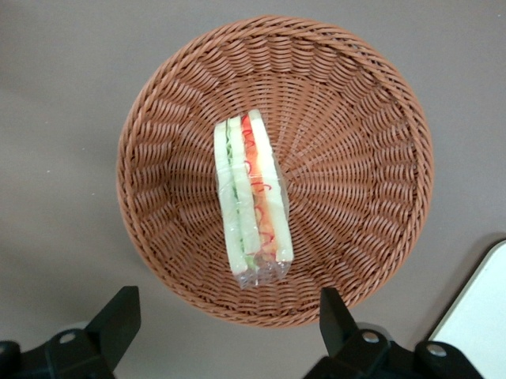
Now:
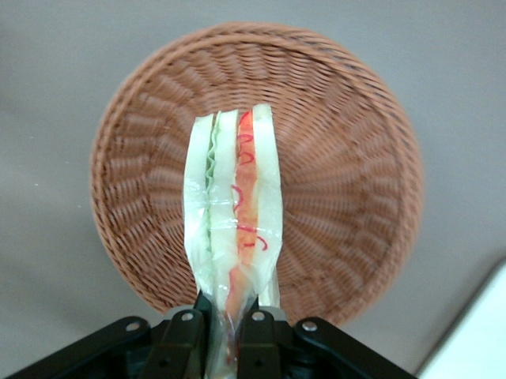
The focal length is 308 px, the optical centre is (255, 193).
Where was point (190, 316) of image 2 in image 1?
on the gripper
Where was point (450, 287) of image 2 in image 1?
[448, 269]
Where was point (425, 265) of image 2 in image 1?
[427, 249]
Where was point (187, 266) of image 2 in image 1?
[204, 252]
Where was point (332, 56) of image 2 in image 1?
[357, 51]
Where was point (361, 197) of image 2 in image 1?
[373, 184]
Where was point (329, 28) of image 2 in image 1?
[346, 29]
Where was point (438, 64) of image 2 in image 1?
[441, 65]
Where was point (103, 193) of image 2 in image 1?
[130, 177]
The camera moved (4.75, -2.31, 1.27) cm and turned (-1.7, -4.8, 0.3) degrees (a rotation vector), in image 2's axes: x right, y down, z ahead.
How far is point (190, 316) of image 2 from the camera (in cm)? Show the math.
Same point in image 1: it moves with the camera, so can't triangulate
Depth by eye ≈ 11.7 cm
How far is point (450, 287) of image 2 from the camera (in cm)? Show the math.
Same point in image 1: (448, 269)
Lens distortion: small
Corrected for the turn = (448, 269) rotated by (1.7, 4.8, -0.3) degrees = (485, 262)
Disparity in x = 485 − 450 = 35 px
Pixels from centre = 485 − 255 = 230 px
Depth = (focal length × move right − pixels from centre × move ahead) ÷ disparity = (308 × 4.75 − 230 × 1.27) ÷ 35 = (1463 − 292.1) ÷ 35 = 1170.9 ÷ 35 = 33.5 cm
